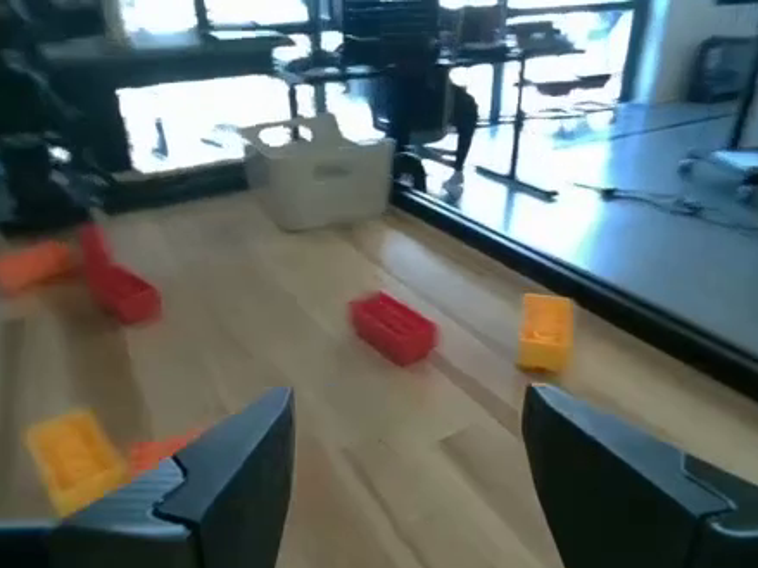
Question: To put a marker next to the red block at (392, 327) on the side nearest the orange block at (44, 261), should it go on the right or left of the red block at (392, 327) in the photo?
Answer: left

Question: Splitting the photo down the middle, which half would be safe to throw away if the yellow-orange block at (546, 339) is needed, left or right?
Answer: left

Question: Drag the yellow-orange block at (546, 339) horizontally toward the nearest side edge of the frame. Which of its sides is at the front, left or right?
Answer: right

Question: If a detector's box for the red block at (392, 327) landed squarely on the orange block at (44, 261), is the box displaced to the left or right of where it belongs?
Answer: left

